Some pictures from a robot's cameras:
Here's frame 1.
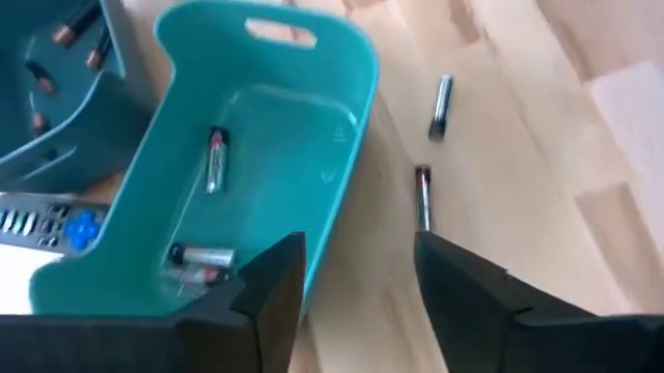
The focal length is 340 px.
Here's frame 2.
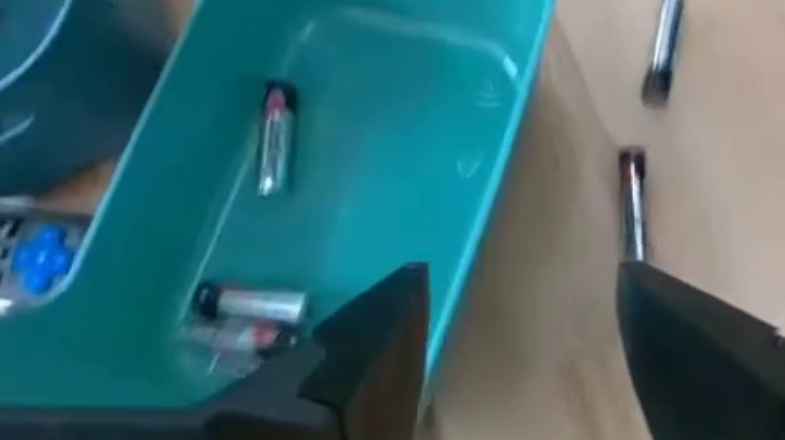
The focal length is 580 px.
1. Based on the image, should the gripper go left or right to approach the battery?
left
